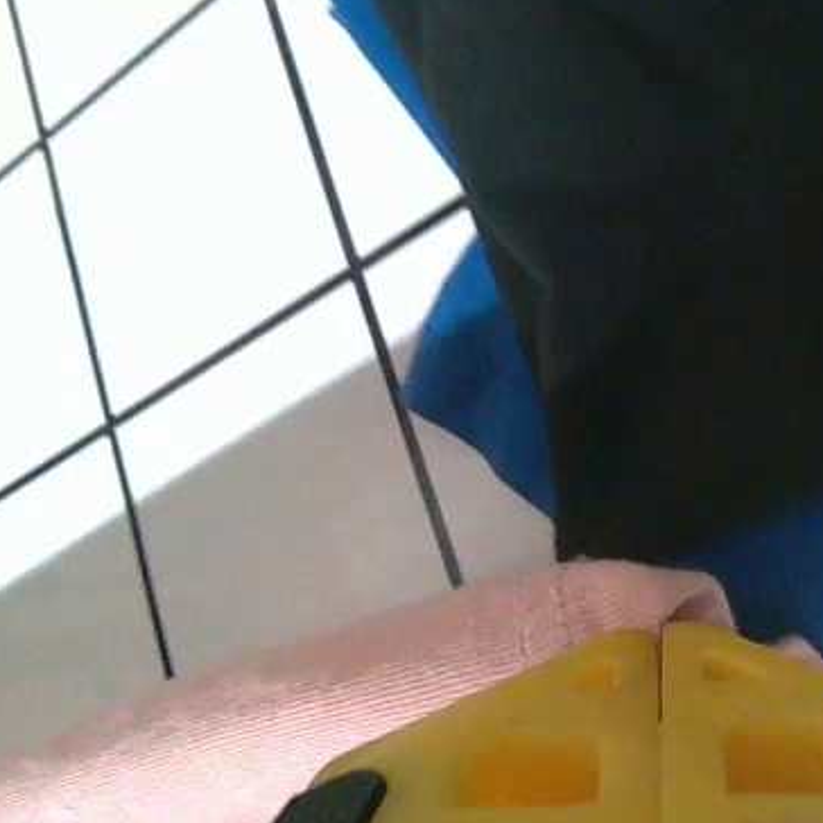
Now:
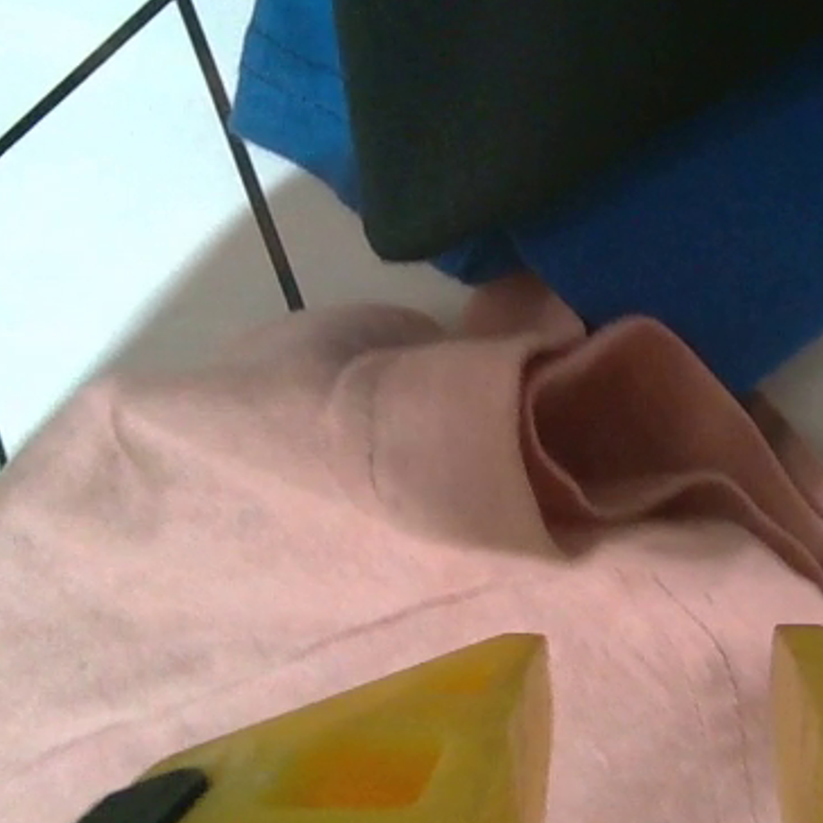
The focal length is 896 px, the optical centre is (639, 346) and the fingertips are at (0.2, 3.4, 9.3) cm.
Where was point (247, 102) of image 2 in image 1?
[423, 386]
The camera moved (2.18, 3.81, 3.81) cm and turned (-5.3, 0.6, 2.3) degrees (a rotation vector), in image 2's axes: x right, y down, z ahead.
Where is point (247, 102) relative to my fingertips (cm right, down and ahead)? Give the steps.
Match in image 1: (423, 386)
Lens distortion: small
With the camera's turn undone = (423, 386) rotated by (5.3, -0.6, -2.3) degrees = (413, 312)
Disparity in y = 312 − 102 = 210 px
Pixels from centre = 312 − 346 = -34 px
Depth = (focal length × move down − pixels from centre × move ahead) / disparity = (896 × 3.81 − (-34) × 3.81) / 210 = (3413.76 − (-129.54)) / 210 = 3543.3 / 210 = 16.9 cm
Right of the camera = (x − centre x) × depth / focal length = (247 − 639) × 16.9 / 896 = -7.4 cm
Down from the camera = (y − centre y) × depth / focal length = (102 − 346) × 16.9 / 896 = -4.6 cm
Offset = (right, down, depth) − fingertips = (-7.4, -4.6, 16.9) − (0.2, 3.4, 9.3) = (-7.6, -8.0, 7.6) cm
Is that point where the fingertips would close? no
